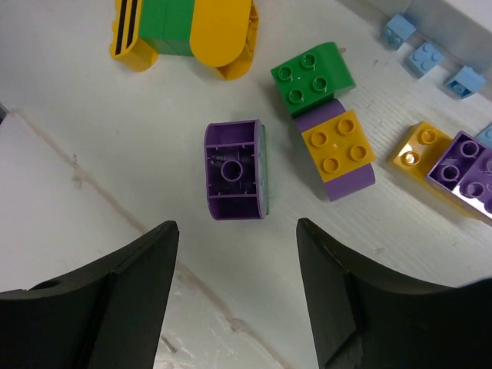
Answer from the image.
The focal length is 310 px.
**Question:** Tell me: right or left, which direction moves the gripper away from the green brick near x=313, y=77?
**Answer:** left

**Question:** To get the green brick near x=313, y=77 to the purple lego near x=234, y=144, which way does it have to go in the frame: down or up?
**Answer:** down

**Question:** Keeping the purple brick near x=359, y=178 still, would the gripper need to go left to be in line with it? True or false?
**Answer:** false

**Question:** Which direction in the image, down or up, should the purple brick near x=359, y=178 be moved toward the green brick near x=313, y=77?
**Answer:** up

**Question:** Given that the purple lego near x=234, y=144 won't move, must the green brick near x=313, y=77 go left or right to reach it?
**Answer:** left

